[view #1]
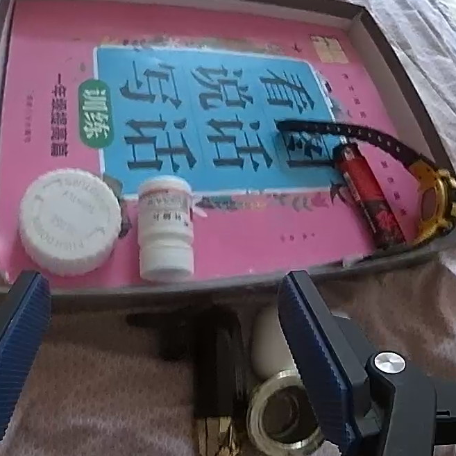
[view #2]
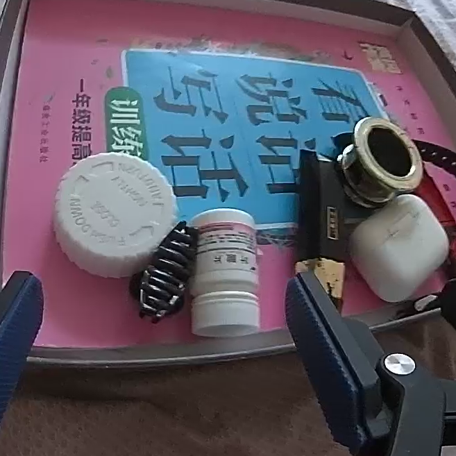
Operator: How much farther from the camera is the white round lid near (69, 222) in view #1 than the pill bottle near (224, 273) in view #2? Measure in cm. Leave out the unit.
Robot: 4.4
